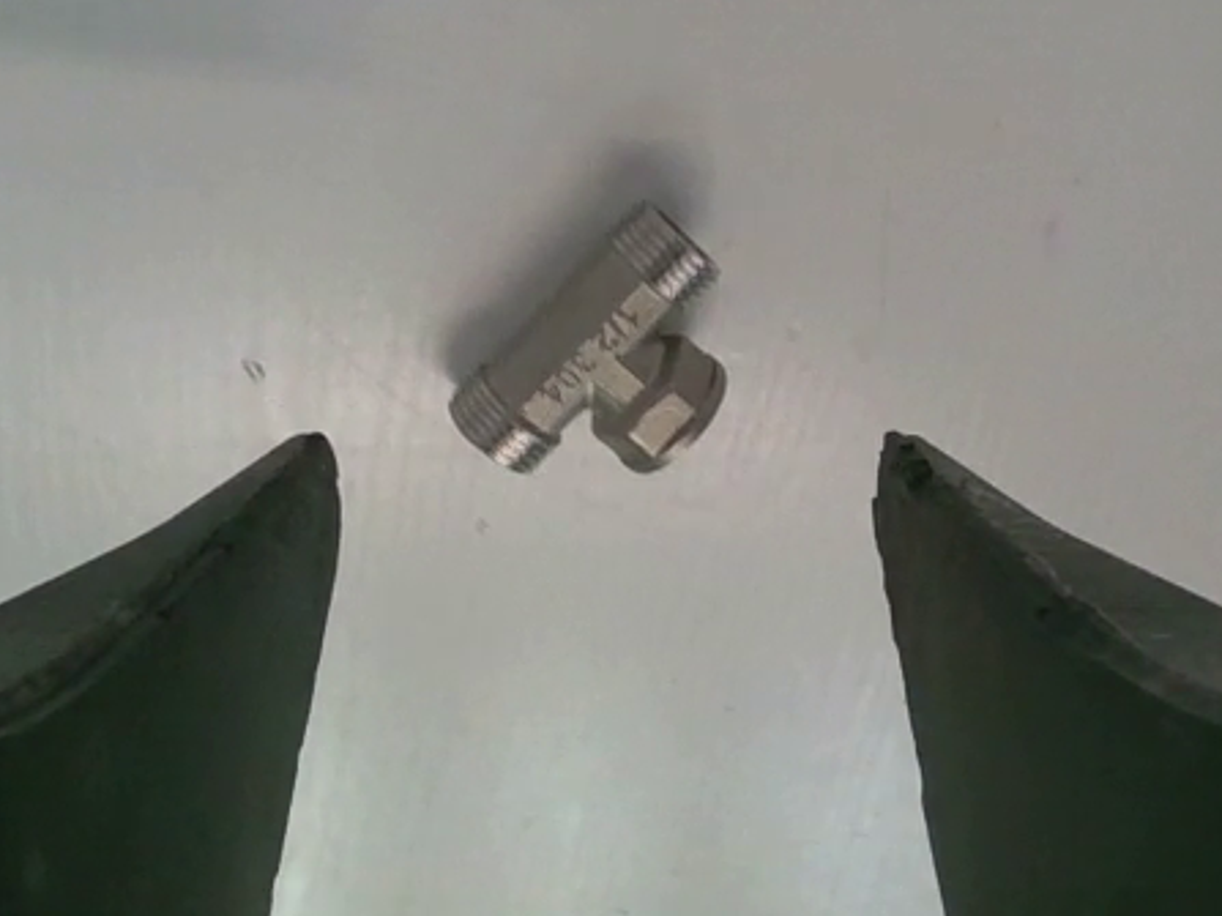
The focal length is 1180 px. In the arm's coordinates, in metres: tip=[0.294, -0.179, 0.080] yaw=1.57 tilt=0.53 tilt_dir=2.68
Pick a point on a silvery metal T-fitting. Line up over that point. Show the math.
Silvery metal T-fitting: at (591, 359)
Spot straight below the gripper: (509, 270)
Error right in the image ≈ 0.010 m
Error up in the image ≈ -0.011 m
Image right, in the arm's axes = (cos(yaw), sin(yaw)) = (cos(1.57), sin(1.57)) = (0.001, 1.000)
Image up, in the arm's axes = (-sin(yaw), cos(yaw)) = (-1.000, 0.001)
Move = error right × image right + error up × image up = 0.010 × (0.001, 1.000) + (-0.011) × (-1.000, 0.001) = (0.011, 0.010) m
New position = tip + move = (0.294, -0.179) + (0.011, 0.010) = (0.305, -0.169) m
Distance to move = √(0.011² + 0.010²) = 0.015 m
Lined up already (within 0.02 m)? 0.015 < 0.02, so yes
